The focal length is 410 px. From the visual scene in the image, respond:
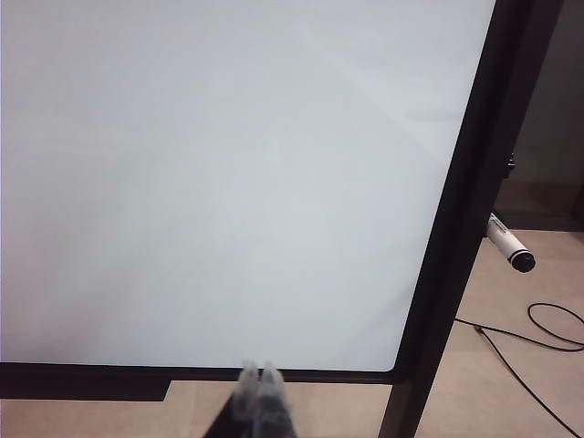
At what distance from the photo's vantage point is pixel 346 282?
1.193 feet

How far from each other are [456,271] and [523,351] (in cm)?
145.1

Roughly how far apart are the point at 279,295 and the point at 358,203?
110 millimetres

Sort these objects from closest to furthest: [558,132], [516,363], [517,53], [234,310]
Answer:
[517,53]
[234,310]
[516,363]
[558,132]

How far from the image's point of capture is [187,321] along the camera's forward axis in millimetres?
378

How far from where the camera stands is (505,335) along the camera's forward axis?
5.294ft

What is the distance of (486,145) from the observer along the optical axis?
0.298 m

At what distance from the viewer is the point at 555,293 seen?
191.1 cm

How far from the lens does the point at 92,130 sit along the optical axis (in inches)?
11.56

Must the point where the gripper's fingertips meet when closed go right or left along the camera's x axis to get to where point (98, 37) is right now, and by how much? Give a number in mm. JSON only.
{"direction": "left", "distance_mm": 119}

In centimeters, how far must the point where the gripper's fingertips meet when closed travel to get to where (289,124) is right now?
22.7

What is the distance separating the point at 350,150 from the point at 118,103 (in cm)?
16.7

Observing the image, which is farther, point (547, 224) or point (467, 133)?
point (547, 224)

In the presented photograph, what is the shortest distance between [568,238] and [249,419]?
2870mm

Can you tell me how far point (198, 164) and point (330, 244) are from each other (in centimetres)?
12.4

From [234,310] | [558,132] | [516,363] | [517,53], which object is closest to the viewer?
[517,53]

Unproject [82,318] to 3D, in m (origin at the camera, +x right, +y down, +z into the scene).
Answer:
(-0.191, 0.090, 0.371)

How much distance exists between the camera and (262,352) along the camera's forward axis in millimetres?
398

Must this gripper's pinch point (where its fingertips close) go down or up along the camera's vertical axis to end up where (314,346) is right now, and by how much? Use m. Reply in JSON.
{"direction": "down", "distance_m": 0.085}

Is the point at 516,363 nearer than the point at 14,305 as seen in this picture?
No

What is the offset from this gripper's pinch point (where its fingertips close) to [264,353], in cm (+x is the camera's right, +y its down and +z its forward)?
(-2.3, 9.3, 30.3)

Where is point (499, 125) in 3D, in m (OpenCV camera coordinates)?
(0.141, -0.064, 0.290)

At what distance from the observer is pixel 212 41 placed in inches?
10.65

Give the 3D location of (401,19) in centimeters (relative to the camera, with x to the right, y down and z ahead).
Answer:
(6.8, -12.8, 27.0)

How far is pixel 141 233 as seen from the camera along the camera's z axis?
333 mm

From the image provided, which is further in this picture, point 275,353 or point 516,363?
point 516,363

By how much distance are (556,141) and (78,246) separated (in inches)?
97.84
